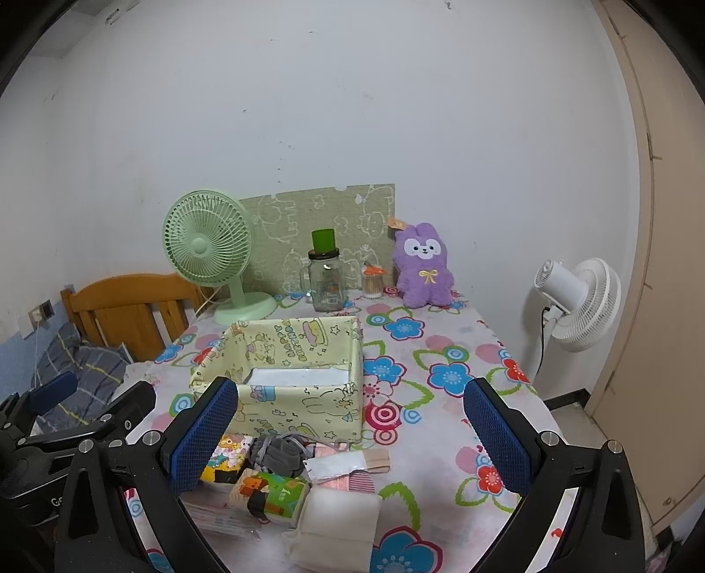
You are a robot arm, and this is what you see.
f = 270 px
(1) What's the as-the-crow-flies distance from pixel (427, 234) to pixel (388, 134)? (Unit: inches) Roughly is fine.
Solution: About 11 inches, straight-line.
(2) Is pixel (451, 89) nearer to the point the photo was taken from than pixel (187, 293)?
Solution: Yep.
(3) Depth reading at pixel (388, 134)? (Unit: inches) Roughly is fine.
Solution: Somewhere near 23 inches.
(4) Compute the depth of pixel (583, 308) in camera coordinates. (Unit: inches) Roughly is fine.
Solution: Maybe 21 inches.
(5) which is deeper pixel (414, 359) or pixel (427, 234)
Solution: Farther: pixel (427, 234)
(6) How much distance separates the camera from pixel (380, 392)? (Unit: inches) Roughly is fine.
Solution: About 15 inches from the camera.
